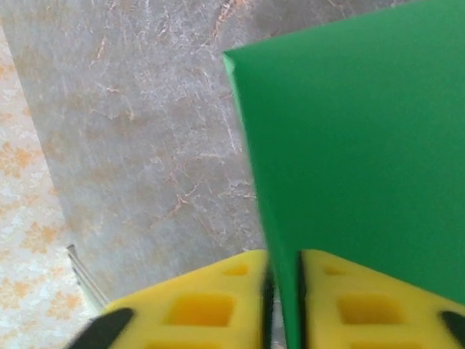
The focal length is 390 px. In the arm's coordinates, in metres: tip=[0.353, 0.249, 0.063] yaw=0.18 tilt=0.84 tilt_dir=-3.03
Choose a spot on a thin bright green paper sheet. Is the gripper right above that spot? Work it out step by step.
Thin bright green paper sheet: at (386, 117)
Where the gripper would land: (379, 204)
Gap right in the image ≈ -0.002 m
Gap up in the image ≈ 0.027 m
Image right, in the arm's axes = (cos(yaw), sin(yaw)) = (cos(0.18), sin(0.18)) = (0.984, 0.179)
Image up, in the arm's axes = (-sin(yaw), cos(yaw)) = (-0.179, 0.984)
Move = gap right × image right + gap up × image up = -0.002 × (0.984, 0.179) + 0.027 × (-0.179, 0.984) = (-0.007, 0.026) m
Goal = tip + move = (0.353, 0.249) + (-0.007, 0.026) = (0.346, 0.275) m
Length of the move = √((-0.007)² + 0.026²) = 0.027 m
Lined up (within 0.02 m)? 0.027 ≥ 0.02, so no
